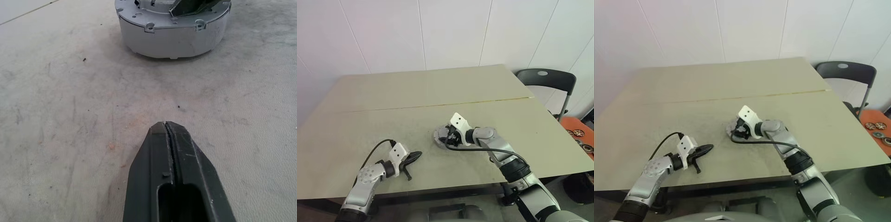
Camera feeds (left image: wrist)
Based on this photo, what's the distance between the surface at [14, 123] and the motor housing at pixel [172, 35]?

11.1 centimeters

distance from the surface at [173, 53] to the surface at [114, 44]?

5.6 centimeters

Along the viewing direction, how far away is the surface at [29, 183]?

8.2 centimeters

